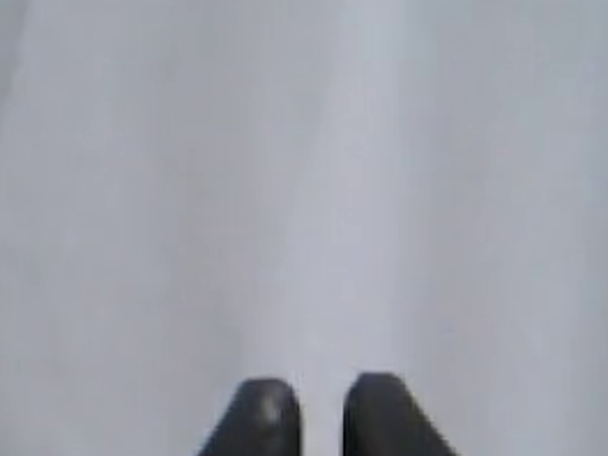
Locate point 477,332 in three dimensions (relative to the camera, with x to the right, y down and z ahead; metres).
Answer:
(0.103, 0.062, 0.675)

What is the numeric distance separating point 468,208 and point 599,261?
0.080 metres

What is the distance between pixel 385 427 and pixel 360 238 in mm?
586

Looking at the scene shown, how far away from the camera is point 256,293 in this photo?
704 millimetres

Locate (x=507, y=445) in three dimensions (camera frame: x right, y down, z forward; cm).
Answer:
(12.0, 12.8, 67.5)

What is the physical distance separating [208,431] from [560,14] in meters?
0.332

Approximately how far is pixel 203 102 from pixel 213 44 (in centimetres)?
3.6

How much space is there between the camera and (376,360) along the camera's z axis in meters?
0.689

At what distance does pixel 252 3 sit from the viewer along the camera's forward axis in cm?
69.6

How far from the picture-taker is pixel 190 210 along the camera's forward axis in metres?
0.711

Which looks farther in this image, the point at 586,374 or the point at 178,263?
the point at 178,263

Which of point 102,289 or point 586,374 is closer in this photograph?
point 586,374

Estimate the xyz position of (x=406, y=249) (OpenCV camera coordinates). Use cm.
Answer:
(6.1, 1.3, 68.2)

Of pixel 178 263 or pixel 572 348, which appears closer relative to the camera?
pixel 572 348

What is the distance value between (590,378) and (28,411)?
0.356m

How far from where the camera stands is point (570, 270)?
66.2 cm

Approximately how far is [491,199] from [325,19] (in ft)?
0.483

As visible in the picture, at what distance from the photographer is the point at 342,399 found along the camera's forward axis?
69.5cm

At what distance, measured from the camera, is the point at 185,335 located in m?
0.716

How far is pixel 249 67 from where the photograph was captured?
698 mm

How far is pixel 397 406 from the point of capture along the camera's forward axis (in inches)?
4.29
